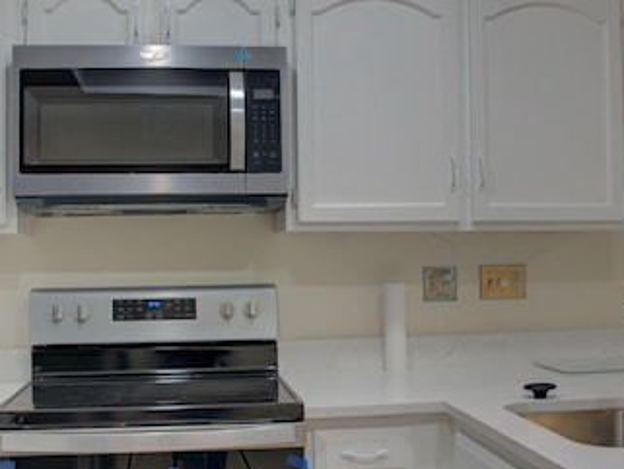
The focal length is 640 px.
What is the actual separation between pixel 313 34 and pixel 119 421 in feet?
3.80

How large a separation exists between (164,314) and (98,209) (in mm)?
366

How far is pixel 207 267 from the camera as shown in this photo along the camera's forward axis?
2.03m

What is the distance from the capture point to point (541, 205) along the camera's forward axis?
6.29 ft

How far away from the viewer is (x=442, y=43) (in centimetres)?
188

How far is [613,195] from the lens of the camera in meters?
1.96

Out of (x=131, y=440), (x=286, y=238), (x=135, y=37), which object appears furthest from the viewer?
(x=286, y=238)

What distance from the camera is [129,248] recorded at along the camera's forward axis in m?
1.99

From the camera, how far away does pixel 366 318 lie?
2.11 m

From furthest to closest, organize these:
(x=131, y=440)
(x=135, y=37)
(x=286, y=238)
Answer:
1. (x=286, y=238)
2. (x=135, y=37)
3. (x=131, y=440)

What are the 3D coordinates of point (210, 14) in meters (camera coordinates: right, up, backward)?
(-0.29, 0.61, -1.79)

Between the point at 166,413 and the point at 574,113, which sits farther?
the point at 574,113

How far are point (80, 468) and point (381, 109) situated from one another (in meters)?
1.23

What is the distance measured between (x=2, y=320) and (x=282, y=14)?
1.26 meters

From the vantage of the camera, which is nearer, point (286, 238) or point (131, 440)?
point (131, 440)

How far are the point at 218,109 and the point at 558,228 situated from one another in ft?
3.47

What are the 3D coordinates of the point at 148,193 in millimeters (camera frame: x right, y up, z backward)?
(-435, 107, -1664)

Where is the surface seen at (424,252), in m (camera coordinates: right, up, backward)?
(0.37, -0.06, -2.16)

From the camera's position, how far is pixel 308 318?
2076mm

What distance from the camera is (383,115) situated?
72.6 inches

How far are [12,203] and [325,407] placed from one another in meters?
1.00

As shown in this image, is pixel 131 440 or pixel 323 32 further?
pixel 323 32

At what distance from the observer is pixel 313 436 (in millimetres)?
1566
